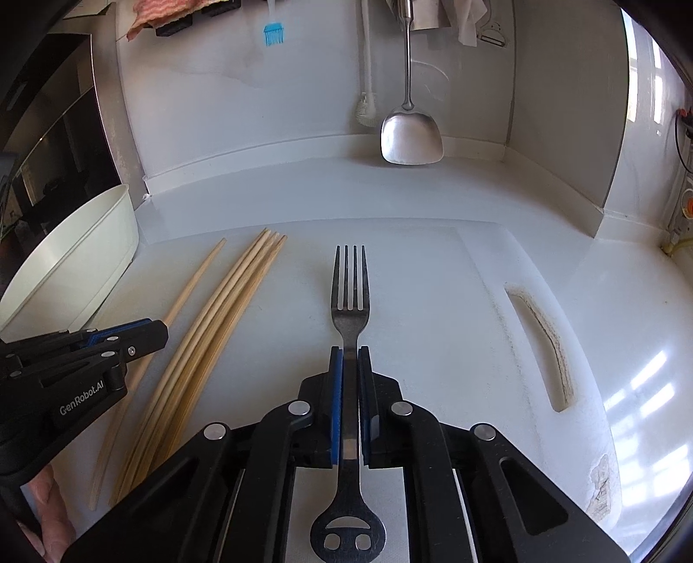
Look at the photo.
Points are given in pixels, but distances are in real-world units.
From point <243, 228>, how far is point <539, 210>?
Roughly 0.36 meters.
Quick check: how far is point <140, 286> from point <263, 204>?
Roughly 0.17 meters.
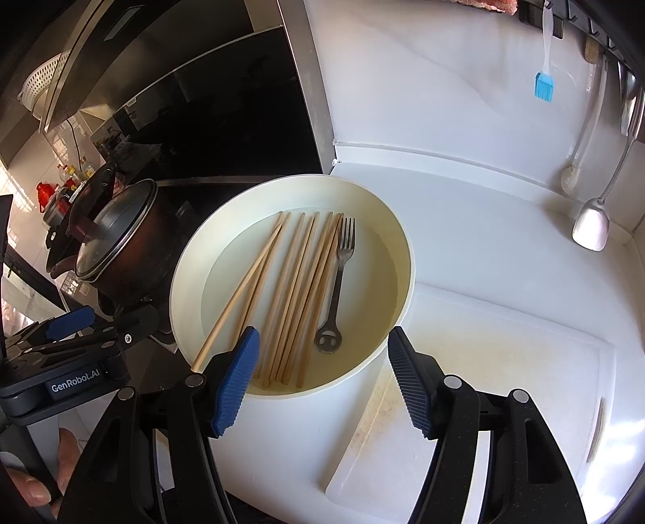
From point <374, 318>, how far is point <153, 317>?
Roughly 0.22 meters.
Quick check: how far is point <180, 248> from point <463, 88>?
Roughly 0.50 meters.
